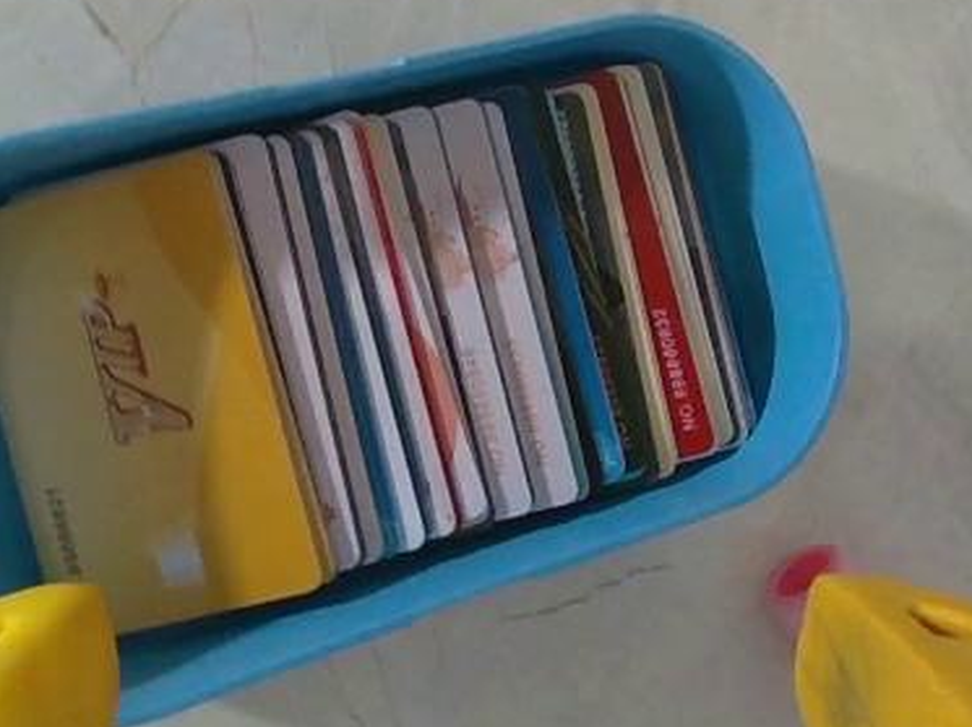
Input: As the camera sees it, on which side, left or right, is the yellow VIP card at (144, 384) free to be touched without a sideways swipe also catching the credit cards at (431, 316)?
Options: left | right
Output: left
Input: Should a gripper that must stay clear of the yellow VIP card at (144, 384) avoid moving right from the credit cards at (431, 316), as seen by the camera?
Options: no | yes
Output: no
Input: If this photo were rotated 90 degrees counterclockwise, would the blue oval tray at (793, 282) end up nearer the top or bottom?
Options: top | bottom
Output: top
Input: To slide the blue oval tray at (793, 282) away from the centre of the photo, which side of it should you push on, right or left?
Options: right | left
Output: left
